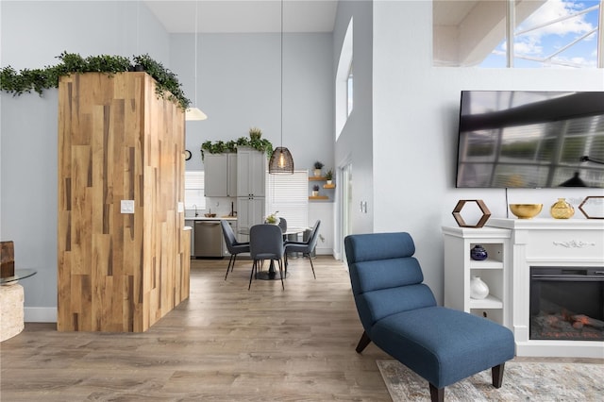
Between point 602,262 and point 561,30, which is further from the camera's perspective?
point 561,30

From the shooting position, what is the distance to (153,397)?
1907 mm

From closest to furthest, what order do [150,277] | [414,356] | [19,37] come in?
[414,356], [150,277], [19,37]

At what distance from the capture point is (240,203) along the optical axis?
682 cm

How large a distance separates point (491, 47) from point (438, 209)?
1664mm

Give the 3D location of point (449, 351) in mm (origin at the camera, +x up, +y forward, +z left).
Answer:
(-810, 1700, -795)

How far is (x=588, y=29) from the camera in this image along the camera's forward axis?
302cm

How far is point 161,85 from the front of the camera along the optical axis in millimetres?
3107

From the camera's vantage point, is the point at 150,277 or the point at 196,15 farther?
the point at 196,15

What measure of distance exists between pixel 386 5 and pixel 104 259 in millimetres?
3548

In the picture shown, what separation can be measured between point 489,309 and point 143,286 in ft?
9.90

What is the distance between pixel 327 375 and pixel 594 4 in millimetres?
4088

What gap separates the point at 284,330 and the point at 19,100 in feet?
11.2

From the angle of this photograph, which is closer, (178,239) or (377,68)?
(377,68)

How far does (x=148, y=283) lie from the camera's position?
294cm

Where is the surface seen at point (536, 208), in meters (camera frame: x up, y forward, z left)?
(-0.06, 2.55, -1.90)

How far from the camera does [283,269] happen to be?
5.49 metres

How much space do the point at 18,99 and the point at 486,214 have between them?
446 centimetres

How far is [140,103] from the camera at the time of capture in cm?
285

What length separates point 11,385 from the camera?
79.8 inches

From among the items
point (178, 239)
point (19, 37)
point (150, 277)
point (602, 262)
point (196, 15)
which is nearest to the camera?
point (602, 262)

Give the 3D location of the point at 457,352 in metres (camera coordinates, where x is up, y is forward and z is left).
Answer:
(-0.82, 1.71, -0.84)

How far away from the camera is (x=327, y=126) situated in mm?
7473
